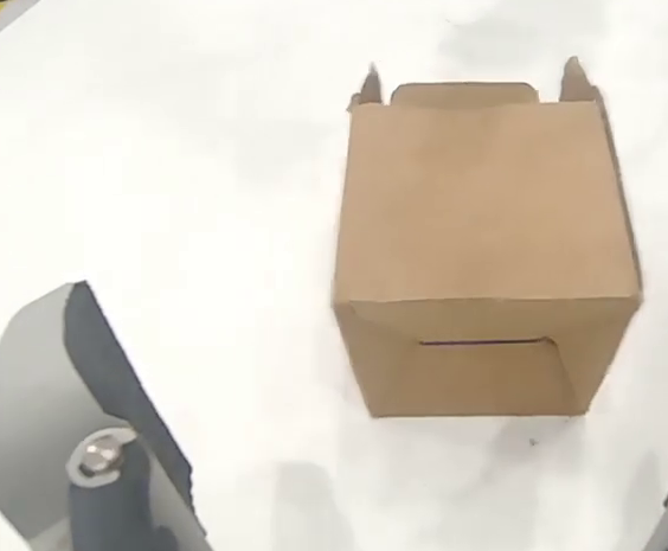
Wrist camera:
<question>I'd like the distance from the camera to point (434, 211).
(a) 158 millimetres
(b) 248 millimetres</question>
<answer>a</answer>
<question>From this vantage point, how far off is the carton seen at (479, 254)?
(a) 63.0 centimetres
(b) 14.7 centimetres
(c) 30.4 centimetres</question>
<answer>b</answer>
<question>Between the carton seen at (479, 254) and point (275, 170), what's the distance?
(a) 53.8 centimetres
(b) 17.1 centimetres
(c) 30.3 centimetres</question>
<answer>b</answer>
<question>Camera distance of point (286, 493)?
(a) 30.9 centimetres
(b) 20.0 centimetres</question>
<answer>b</answer>
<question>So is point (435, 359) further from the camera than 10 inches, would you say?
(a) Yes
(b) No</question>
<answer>b</answer>
